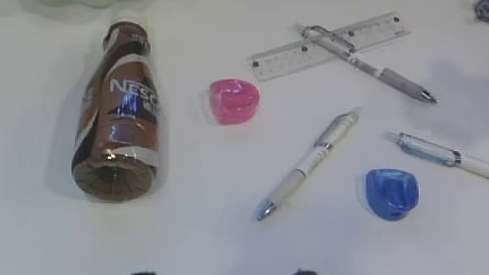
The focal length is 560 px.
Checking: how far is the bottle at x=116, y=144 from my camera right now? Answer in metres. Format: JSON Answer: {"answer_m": 0.368}
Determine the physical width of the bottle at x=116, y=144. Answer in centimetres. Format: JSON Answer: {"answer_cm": 5.2}
